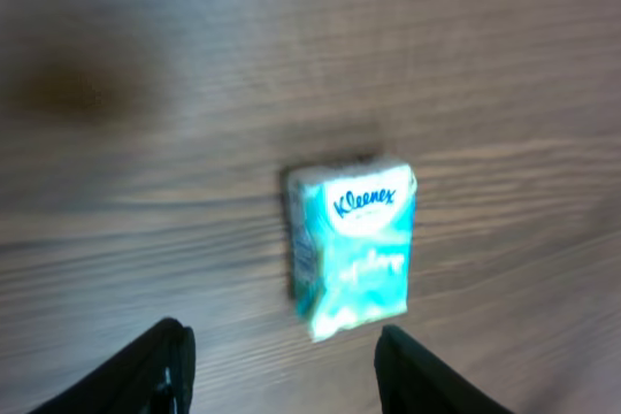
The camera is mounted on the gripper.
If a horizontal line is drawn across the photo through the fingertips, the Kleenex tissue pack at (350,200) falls above it.
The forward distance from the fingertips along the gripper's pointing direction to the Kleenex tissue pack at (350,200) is 7 cm.
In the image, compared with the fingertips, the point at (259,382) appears lower.
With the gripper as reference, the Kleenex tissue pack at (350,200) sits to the right.
